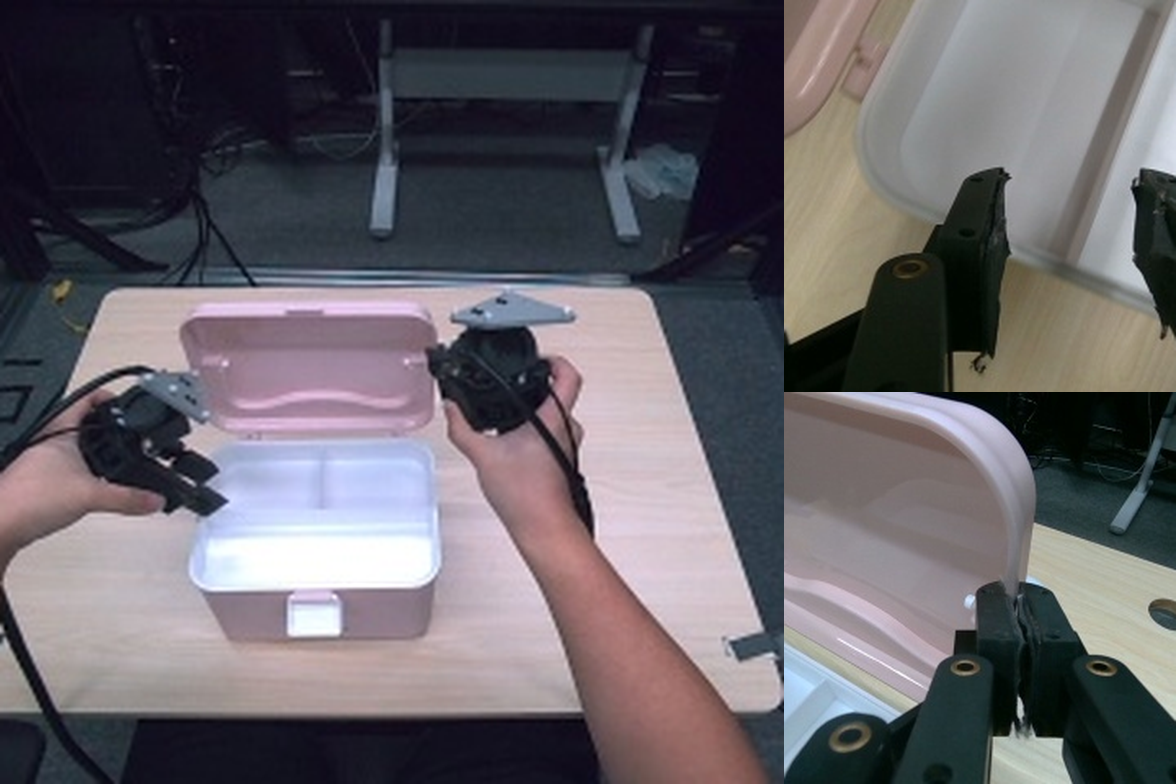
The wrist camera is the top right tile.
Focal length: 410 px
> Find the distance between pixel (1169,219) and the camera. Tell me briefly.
Roughly 8.4 cm.
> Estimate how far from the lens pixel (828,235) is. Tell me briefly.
It's about 26.4 cm away.
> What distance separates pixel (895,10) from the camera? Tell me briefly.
That's 28.0 cm.
